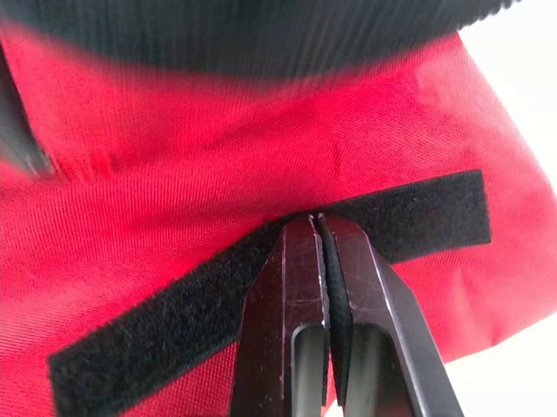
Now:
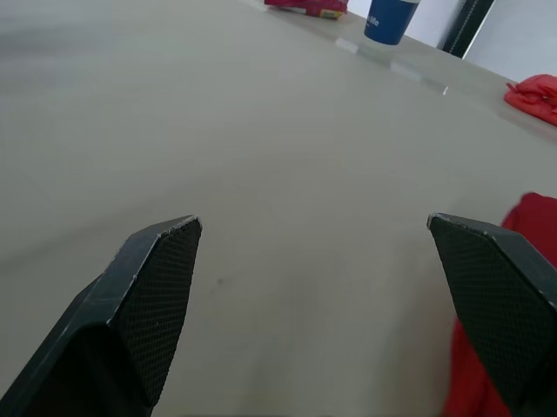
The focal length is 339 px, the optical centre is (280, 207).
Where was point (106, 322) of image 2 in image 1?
on the gripper
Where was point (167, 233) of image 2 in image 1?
on the gripper
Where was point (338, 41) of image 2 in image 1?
out of view
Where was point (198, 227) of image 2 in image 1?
on the gripper
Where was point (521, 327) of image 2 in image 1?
on the gripper
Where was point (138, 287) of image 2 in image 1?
on the gripper
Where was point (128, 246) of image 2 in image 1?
on the gripper
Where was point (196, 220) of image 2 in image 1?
on the gripper
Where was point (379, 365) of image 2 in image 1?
out of view
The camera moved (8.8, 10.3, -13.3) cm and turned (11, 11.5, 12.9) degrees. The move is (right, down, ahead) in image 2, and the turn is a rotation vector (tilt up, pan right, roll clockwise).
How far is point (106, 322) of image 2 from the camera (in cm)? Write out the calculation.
Match in image 1: it moves with the camera, so can't triangulate
Estimated depth ≈ 5.5 cm
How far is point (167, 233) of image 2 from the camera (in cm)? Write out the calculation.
Match in image 1: it moves with the camera, so can't triangulate
Estimated depth ≈ 7.8 cm
